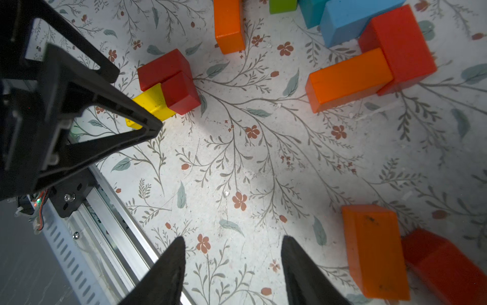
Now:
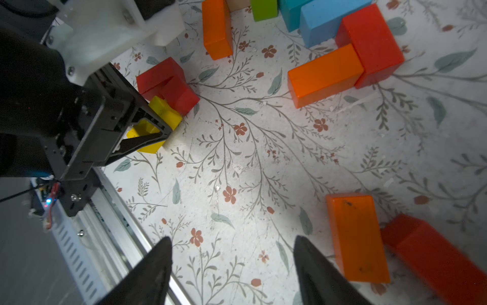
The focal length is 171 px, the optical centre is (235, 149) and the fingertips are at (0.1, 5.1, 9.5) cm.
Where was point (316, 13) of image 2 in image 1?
[343, 11]
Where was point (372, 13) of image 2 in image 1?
[405, 15]
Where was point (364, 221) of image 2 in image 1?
[386, 237]
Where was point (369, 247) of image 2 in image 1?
[390, 264]
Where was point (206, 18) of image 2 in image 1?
[218, 7]
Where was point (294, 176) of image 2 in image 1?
[309, 184]
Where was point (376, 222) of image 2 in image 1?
[399, 239]
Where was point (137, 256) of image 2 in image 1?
[138, 261]
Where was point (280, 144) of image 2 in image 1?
[295, 150]
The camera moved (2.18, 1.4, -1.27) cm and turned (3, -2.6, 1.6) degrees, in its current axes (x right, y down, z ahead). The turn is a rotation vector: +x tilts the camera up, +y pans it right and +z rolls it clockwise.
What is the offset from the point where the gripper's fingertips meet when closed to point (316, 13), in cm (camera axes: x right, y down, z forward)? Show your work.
In image 1: (343, 11)
Lens distortion: small
Corrected for the turn = (343, 11) rotated by (-3, 2.6, -1.6) degrees = (346, 19)
Shift in x = 346 − 316 = 30 px
Pixels from centre = 346 − 235 = 111 px
Depth = (focal length × move right − pixels from centre × move ahead) ÷ shift = (171 × 2.18 − 111 × (-1.27)) ÷ 30 = (372.78 − (-140.97)) ÷ 30 = 513.75 ÷ 30 = 17.1 cm
Right of the camera ≈ 8.1 cm
Down from the camera ≈ -12.7 cm
From the fingertips = (right, down, depth) − fingertips = (8.1, -12.7, 17.1) − (0.1, 5.1, 9.5) = (8.0, -17.8, 7.6) cm
If I closed now, would that point be between the fingertips? no
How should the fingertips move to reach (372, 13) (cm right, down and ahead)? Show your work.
In image 1: (405, 15)
Lens distortion: small
Corrected for the turn = (405, 15) rotated by (-3, 2.6, -1.6) degrees = (410, 18)
Shift in x = 410 − 372 = 38 px
Pixels from centre = 410 − 235 = 175 px
Depth = (focal length × move right − pixels from centre × move ahead) ÷ shift = (171 × 2.18 − 175 × (-1.27)) ÷ 38 = (372.78 − (-222.25)) ÷ 38 = 595.03 ÷ 38 = 15.7 cm
Right of the camera ≈ 12.7 cm
Down from the camera ≈ -11.7 cm
From the fingertips = (right, down, depth) − fingertips = (12.7, -11.7, 15.7) − (0.1, 5.1, 9.5) = (12.6, -16.8, 6.2) cm
If I closed now, would that point be between the fingertips? no
